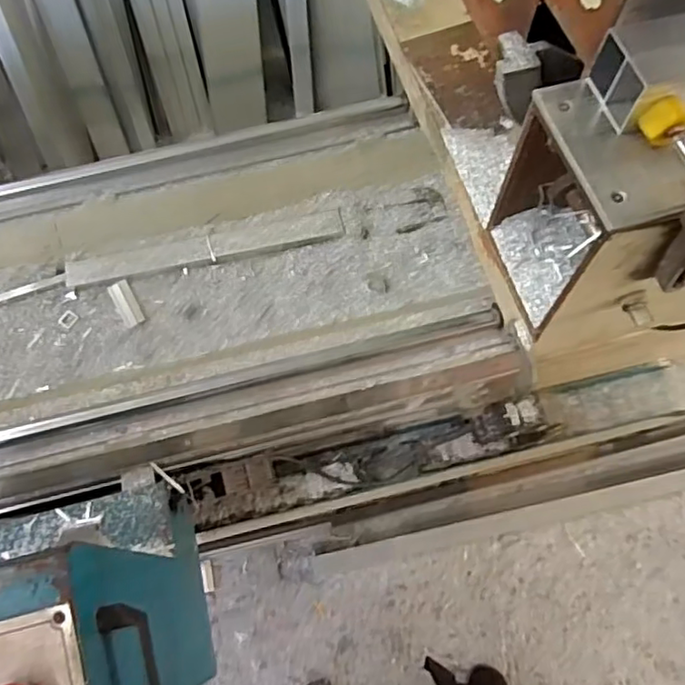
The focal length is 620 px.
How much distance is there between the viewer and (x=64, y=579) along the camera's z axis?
515 mm

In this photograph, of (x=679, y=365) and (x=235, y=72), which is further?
(x=235, y=72)

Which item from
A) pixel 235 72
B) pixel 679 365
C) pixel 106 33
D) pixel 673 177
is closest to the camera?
pixel 673 177

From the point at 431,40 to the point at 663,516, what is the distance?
1096 millimetres

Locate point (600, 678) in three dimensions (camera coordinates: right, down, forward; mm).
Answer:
(507, 662, 1287)

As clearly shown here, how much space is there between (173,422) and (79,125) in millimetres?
1066

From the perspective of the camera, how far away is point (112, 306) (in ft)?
3.503

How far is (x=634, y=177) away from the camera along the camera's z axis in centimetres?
59.9

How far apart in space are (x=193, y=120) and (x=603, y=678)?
169.2 centimetres

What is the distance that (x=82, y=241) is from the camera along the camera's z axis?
1.095 m

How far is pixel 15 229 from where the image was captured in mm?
1089

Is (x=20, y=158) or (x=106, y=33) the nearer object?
(x=106, y=33)

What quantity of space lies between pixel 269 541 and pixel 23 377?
641 mm

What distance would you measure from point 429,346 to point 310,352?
184 millimetres

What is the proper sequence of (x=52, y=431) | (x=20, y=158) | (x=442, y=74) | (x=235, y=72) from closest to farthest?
(x=52, y=431)
(x=442, y=74)
(x=235, y=72)
(x=20, y=158)

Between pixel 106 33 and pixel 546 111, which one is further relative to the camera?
pixel 106 33

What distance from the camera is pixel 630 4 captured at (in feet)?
1.900

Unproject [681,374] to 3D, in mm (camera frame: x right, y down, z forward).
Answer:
(659, 60, 1253)

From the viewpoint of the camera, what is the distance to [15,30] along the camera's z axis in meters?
1.365

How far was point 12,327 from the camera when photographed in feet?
3.482

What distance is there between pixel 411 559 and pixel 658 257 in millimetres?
925

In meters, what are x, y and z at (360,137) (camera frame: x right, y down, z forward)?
(0.031, -0.382, 1.135)

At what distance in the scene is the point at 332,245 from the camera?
1110 mm
